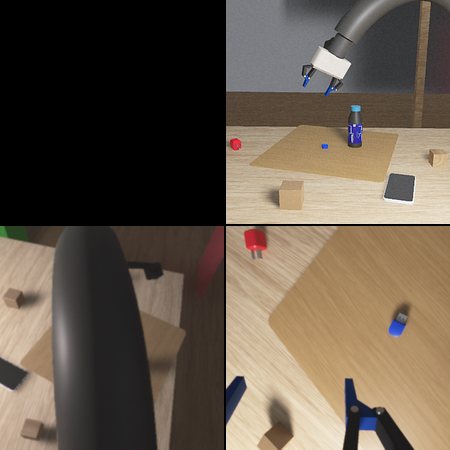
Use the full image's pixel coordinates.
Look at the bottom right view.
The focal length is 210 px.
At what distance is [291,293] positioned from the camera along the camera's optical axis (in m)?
0.365

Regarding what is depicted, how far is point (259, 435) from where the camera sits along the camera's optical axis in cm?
50.2

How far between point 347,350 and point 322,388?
0.313 feet

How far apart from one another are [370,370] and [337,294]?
0.133 m

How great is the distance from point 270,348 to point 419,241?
32.1 cm

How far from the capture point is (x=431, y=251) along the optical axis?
0.261 meters

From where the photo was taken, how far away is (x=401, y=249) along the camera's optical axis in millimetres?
275

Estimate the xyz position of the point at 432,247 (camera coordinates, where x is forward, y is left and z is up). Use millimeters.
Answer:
(259, -117, 112)

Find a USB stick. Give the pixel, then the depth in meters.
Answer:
(398, 325), 0.289 meters

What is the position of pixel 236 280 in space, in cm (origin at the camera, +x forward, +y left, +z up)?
(41.6, 20.5, 11.6)

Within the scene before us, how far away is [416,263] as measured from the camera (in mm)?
271

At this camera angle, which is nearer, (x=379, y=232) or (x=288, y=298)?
(x=379, y=232)

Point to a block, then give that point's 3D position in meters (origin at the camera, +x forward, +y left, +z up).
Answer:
(275, 438), at (0.423, 0.128, -0.206)

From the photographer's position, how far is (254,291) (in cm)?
40.3

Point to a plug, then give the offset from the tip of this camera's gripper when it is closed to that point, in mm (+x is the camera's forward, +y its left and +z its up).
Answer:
(255, 242), offset (187, 104, 191)

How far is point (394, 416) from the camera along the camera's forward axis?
33.4 cm

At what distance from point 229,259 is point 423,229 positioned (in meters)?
0.359

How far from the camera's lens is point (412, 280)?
0.277m
